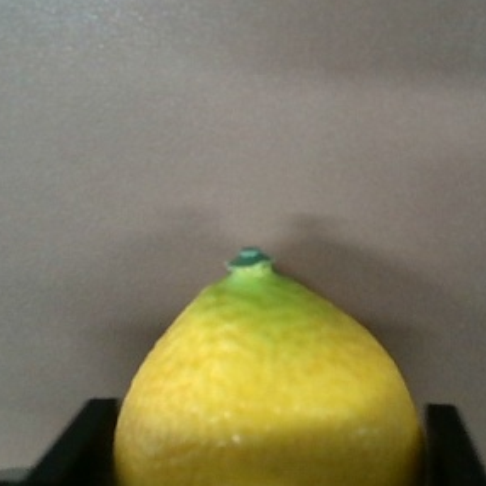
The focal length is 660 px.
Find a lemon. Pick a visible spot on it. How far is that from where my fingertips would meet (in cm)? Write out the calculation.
Where the fingertips would meet: at (271, 446), depth ≈ 16.4 cm
Lemon: at (267, 432), depth ≈ 11.6 cm
Ahead = object depth − fingertip depth = 11.6 − 16.4 = -4.8 cm
Right of the fingertips ≈ 0.2 cm
Down from the fingertips ≈ -2.1 cm
Straight-line distance = √(ahead² + right² + down²) = √((-4.8)² + 0.2² + (-2.1)²) = 5.2 cm
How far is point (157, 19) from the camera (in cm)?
14.3
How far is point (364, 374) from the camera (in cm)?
12.8
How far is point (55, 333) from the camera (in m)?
0.168
